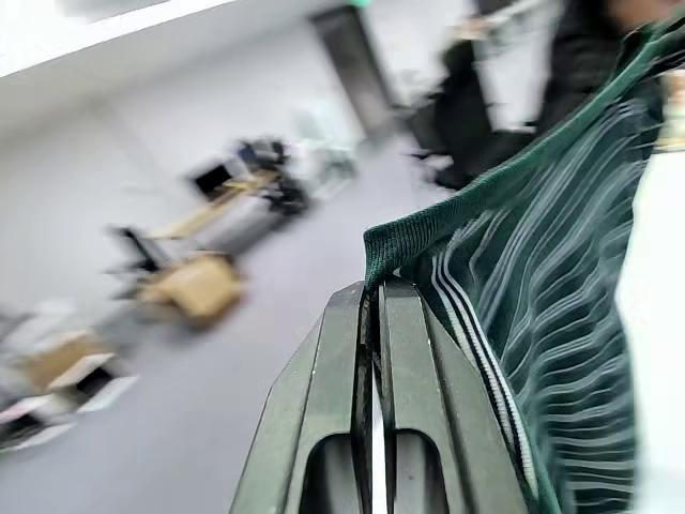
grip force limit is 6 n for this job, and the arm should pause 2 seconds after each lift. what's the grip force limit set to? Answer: 6 n
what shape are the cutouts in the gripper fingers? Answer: long slots with rounded ends
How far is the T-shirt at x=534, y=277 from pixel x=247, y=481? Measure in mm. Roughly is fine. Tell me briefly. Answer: Around 165 millimetres, point to point.
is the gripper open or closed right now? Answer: it's closed, pinching the edge of some green fabric.
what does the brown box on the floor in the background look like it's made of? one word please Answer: cardboard
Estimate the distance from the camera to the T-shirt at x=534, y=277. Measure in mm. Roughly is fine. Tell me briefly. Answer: Looks like 168 millimetres.
